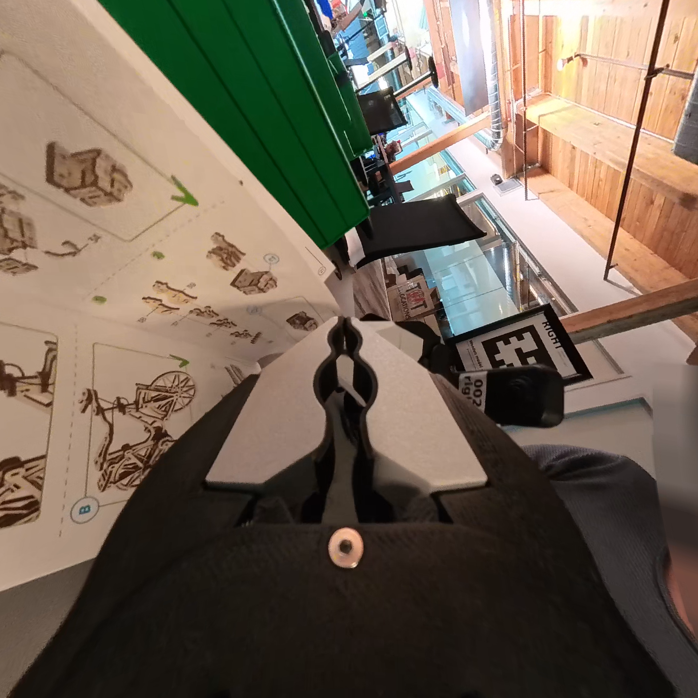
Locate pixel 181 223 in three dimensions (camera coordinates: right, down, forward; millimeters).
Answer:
(-55, -41, 96)

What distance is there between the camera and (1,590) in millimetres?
79

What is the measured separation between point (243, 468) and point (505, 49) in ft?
21.853

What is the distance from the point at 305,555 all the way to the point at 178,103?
0.102 meters

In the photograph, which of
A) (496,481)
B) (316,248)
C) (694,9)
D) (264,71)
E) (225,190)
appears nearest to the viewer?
(496,481)

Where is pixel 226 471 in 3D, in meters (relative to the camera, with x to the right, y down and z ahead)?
(-0.028, 0.028, 0.066)

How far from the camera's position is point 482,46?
14.322 feet

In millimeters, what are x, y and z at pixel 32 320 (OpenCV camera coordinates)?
(-106, -10, 98)

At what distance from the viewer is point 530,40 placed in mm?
4389

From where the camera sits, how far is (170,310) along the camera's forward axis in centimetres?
12.9

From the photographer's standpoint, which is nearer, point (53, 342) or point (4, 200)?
point (4, 200)

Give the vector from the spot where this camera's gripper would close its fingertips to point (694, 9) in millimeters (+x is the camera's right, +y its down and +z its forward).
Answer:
(2469, -2405, 1939)

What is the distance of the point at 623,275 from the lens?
370.5 centimetres

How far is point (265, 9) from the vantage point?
0.524 ft

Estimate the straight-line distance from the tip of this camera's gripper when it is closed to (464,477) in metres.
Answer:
0.100

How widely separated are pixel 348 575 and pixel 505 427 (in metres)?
3.858

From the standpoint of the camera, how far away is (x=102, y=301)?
0.111 m

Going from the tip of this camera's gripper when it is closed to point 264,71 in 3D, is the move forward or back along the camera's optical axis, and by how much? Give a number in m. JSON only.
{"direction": "forward", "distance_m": 0.030}

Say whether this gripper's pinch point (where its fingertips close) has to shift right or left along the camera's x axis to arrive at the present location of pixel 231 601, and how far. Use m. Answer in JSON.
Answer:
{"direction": "left", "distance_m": 0.018}

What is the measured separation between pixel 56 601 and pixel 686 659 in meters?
0.436

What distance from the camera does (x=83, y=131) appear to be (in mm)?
66

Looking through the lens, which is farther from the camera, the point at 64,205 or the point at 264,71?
the point at 264,71

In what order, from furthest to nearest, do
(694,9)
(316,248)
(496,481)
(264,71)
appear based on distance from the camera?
(694,9) → (264,71) → (316,248) → (496,481)

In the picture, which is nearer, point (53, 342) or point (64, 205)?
point (64, 205)

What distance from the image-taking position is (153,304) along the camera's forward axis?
12.2 cm

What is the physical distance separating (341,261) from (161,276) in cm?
43.7

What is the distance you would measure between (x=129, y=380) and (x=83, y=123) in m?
0.090
